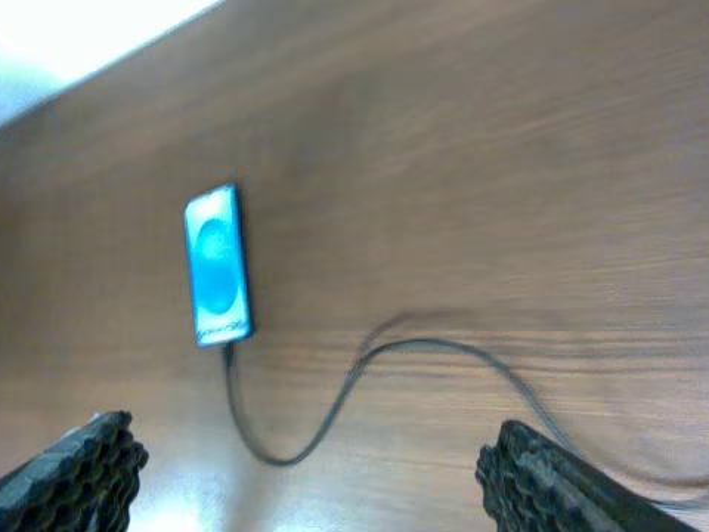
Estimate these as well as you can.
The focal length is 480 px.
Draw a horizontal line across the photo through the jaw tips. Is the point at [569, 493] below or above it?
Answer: below
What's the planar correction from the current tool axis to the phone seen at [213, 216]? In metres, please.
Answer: left: 0.112 / down: 0.094
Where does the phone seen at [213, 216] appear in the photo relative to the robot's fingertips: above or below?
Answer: above
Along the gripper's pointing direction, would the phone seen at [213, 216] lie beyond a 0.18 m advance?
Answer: yes
